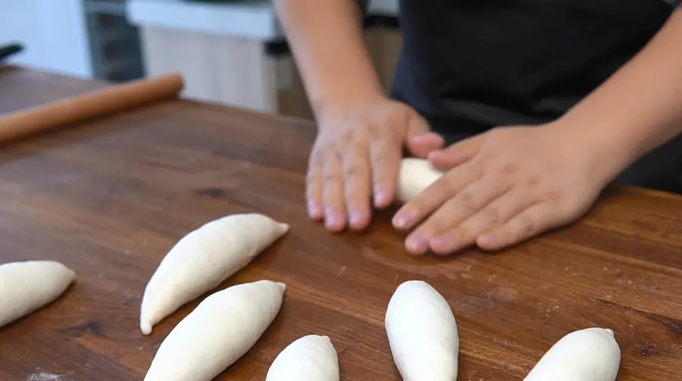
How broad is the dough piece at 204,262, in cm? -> roughly 4.1 cm
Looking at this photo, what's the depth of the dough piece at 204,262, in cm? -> roughly 72.6 cm
